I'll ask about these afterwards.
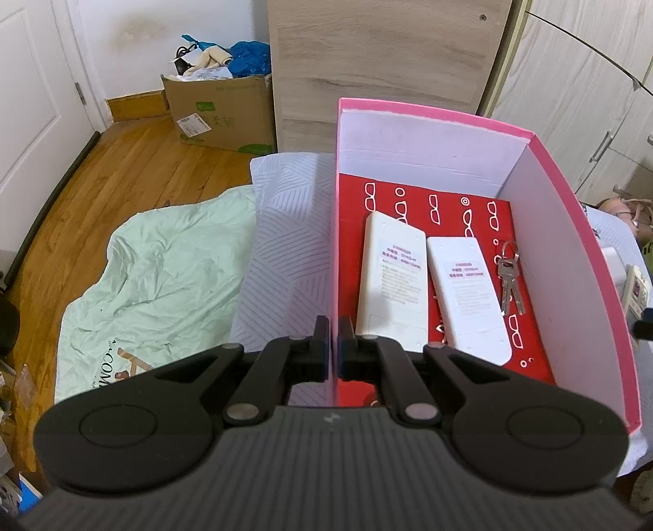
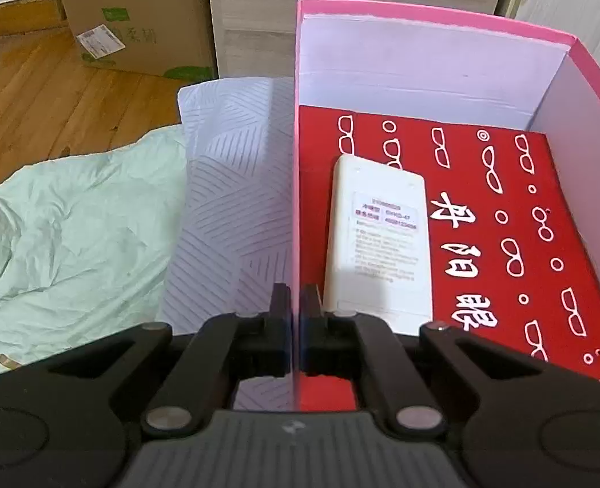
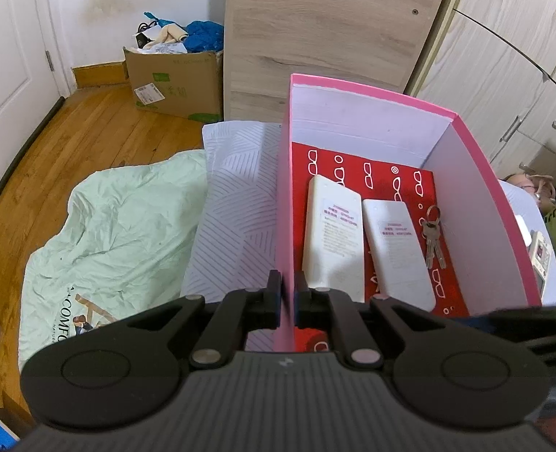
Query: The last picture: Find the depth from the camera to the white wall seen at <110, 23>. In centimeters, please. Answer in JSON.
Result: {"value_cm": 69.6}
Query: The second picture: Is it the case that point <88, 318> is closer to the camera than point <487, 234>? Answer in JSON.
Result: {"value": false}
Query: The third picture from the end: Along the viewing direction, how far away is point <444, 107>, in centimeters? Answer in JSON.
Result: {"value_cm": 57.5}
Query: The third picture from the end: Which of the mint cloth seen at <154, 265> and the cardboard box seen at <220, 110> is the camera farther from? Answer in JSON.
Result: {"value": "cardboard box"}
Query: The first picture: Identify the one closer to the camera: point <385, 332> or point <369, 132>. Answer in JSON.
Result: {"value": "point <385, 332>"}
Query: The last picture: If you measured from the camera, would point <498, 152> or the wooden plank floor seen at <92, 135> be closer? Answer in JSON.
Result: {"value": "point <498, 152>"}
